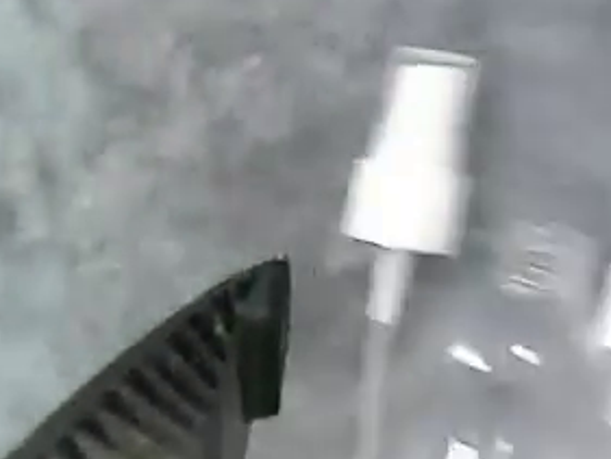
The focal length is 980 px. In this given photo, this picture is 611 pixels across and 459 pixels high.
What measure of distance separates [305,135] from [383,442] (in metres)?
0.07

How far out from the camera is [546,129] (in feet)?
0.72

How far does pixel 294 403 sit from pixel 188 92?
7.9 cm

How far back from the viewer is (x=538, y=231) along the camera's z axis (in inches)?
8.75

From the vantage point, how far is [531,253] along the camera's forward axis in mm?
223

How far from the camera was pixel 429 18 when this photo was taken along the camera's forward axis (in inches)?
8.82

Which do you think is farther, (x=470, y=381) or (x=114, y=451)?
(x=470, y=381)

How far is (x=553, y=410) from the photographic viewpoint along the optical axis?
0.22 m

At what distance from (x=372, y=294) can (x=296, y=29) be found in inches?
2.57

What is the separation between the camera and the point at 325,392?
238 mm

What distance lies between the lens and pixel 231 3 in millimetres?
234

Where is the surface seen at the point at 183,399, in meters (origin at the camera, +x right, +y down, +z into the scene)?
(-0.013, 0.018, 0.108)

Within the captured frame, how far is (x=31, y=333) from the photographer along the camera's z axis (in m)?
0.25

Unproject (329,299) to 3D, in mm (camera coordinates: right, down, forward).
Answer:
(6, 16, 235)

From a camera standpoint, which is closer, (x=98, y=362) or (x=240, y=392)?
(x=240, y=392)

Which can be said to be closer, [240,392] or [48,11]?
[240,392]

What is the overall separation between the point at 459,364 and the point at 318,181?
0.177 feet

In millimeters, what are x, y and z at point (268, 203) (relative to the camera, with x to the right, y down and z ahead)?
(-9, -6, 236)

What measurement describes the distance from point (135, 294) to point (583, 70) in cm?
12.0

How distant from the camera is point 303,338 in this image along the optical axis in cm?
23.8

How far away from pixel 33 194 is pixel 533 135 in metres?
0.12
